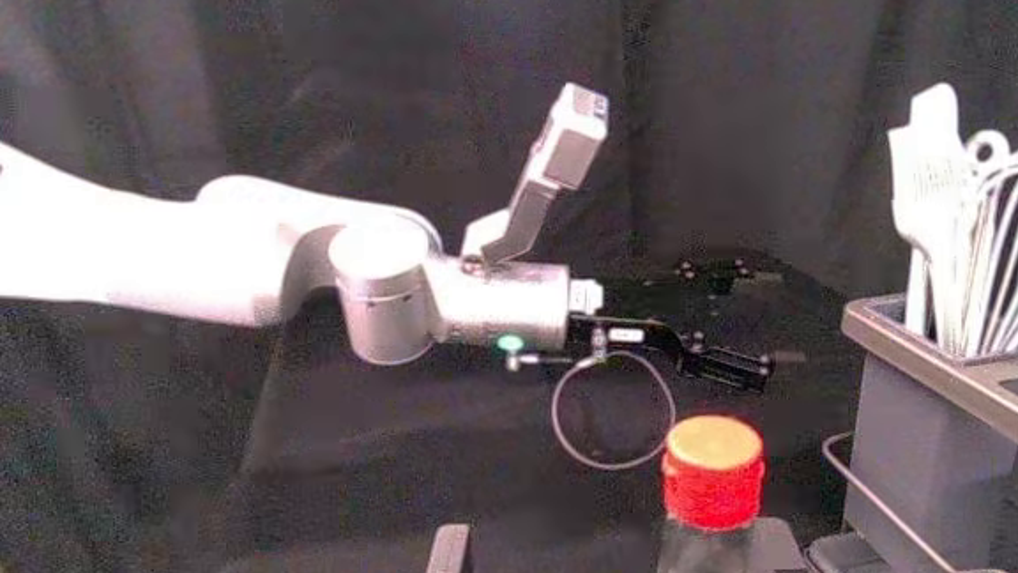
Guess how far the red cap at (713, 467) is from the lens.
around 7.9 in
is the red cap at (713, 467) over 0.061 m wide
no
